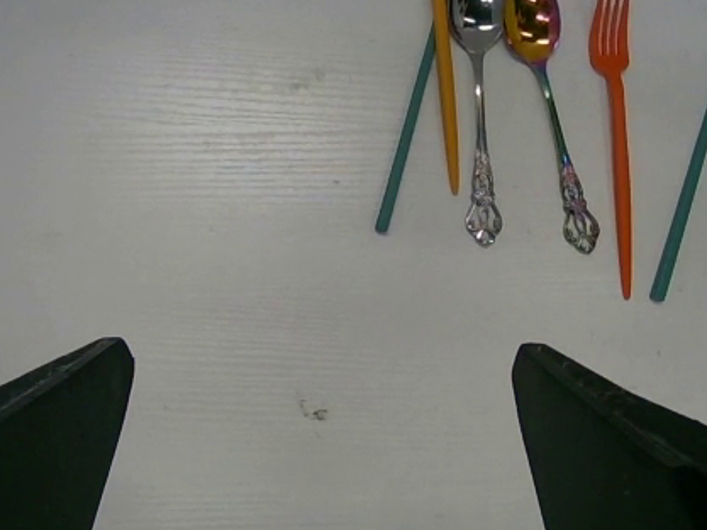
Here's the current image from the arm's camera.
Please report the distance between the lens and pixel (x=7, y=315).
approximately 35.9cm

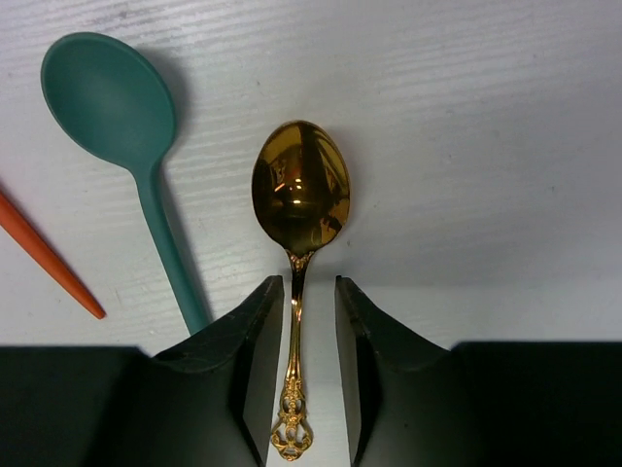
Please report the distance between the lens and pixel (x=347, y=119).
approximately 13.1cm

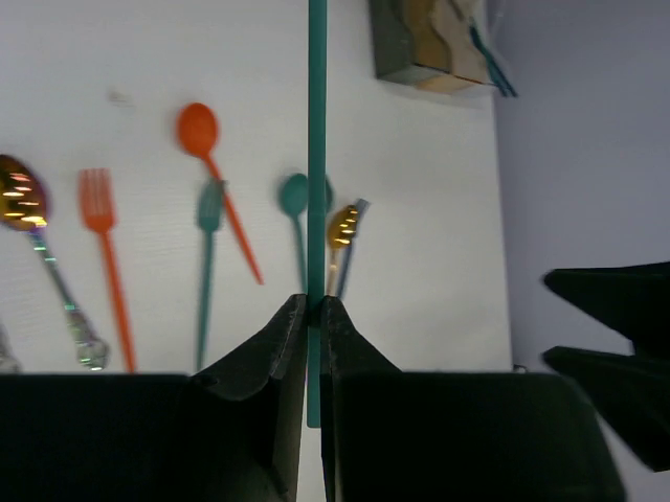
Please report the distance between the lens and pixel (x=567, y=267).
approximately 70.8cm

